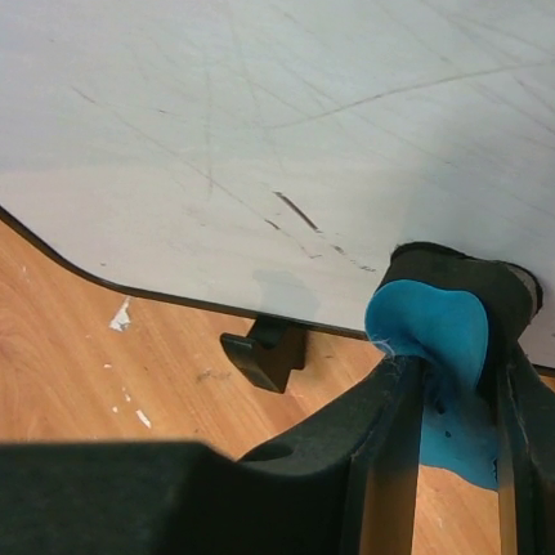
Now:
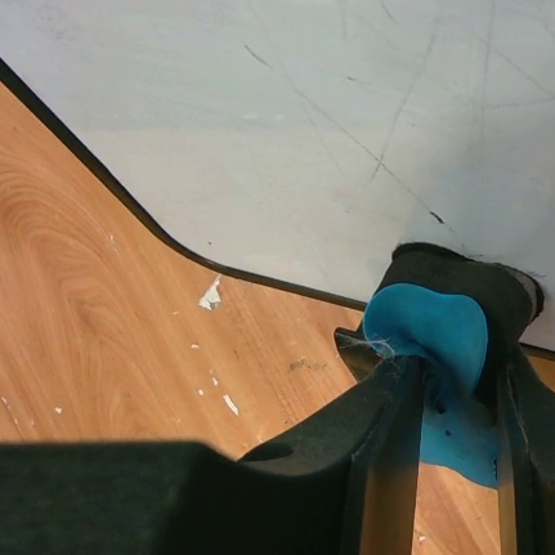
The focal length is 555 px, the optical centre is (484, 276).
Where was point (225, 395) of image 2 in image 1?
[138, 410]
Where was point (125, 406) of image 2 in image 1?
[42, 429]
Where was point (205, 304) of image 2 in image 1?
[115, 326]
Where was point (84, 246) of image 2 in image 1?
out of view
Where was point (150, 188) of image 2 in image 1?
[37, 216]
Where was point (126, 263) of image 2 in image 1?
[39, 292]
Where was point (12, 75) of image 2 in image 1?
out of view
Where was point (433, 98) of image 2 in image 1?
[233, 121]
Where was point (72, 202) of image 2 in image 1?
out of view
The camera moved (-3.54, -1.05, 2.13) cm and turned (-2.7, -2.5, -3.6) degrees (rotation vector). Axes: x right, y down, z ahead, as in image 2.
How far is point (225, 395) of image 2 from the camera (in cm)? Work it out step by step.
Same point in image 1: (138, 410)
Lens distortion: small
With the camera's turn undone = (138, 410) rotated by (2.7, 2.5, 3.6) degrees = (167, 359)
Shift in x = 167 − 225 = -58 px
Pixels from centre = 167 − 484 = -317 px
Depth = (focal length × move right − pixels from centre × move ahead) / shift = (555 × (-3.54) − (-317) × 2.13) / (-58) = (-1964.7 − (-675.21)) / (-58) = -1289.49 / (-58) = 22.2 cm
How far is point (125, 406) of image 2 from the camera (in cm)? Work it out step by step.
Same point in image 1: (42, 429)
Lens distortion: too large to triangulate
Depth ≈ 22.0 cm
